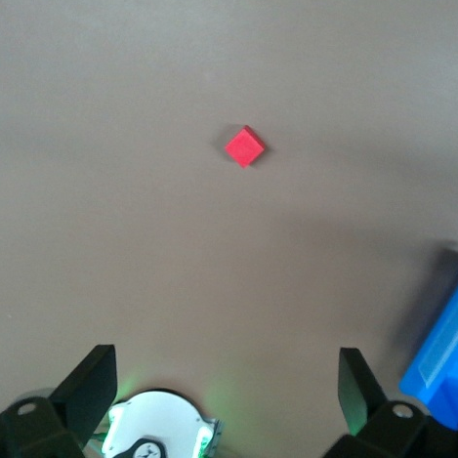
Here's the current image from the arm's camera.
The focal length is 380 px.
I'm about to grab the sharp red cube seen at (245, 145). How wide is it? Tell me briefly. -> Just about 1.4 inches.
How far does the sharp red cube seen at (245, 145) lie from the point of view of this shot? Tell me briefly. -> Estimated at 17.7 inches.
